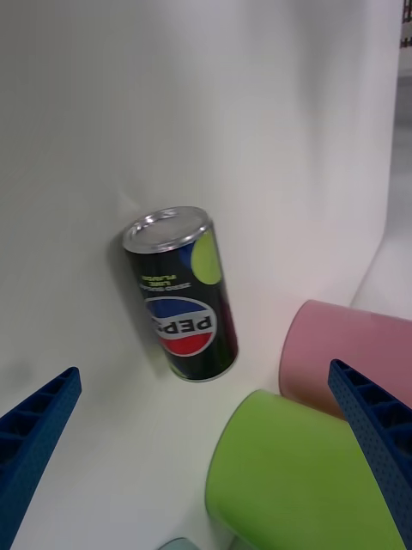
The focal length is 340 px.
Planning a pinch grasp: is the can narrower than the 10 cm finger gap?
yes
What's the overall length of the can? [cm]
11.5 cm
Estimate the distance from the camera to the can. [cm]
18.4 cm
